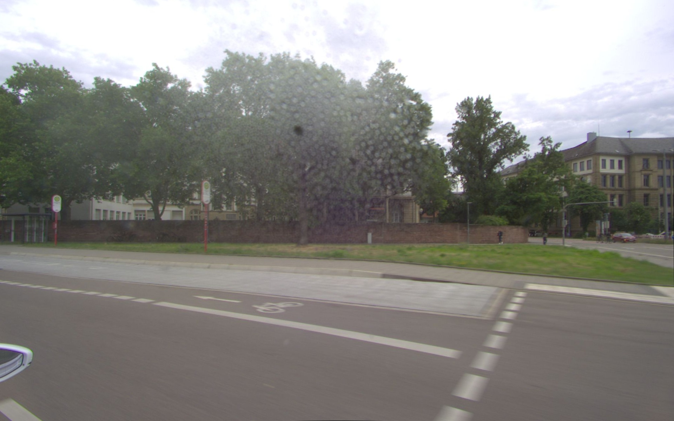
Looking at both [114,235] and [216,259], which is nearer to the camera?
[216,259]

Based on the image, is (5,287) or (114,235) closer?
(5,287)

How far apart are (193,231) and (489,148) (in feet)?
141

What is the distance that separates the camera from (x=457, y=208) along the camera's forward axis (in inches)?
2791

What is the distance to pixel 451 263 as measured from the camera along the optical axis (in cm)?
1183

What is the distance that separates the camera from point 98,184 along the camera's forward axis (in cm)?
3645

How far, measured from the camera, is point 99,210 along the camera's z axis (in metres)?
53.9

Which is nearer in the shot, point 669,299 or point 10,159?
point 669,299

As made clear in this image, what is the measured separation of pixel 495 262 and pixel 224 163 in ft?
84.7

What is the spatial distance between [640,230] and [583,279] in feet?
289

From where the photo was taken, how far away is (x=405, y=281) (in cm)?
903

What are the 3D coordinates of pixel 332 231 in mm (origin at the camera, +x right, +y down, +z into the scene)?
(-577, 1493, 37469)

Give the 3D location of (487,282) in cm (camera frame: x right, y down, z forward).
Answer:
(379, 160, 873)

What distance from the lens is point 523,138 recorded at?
51610 millimetres

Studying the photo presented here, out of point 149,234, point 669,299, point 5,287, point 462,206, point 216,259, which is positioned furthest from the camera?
point 462,206

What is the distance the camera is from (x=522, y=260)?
48.1 feet

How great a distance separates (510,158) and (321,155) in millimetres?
47474

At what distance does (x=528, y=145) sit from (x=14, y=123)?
64.4 metres

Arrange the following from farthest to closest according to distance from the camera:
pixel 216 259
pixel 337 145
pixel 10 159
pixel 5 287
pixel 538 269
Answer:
pixel 10 159, pixel 337 145, pixel 216 259, pixel 538 269, pixel 5 287

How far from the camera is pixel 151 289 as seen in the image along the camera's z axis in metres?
8.61

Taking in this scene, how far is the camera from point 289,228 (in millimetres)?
37046

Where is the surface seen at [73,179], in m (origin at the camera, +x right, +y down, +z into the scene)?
(-26.27, -3.61, 34.26)

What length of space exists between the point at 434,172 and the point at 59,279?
35582 mm
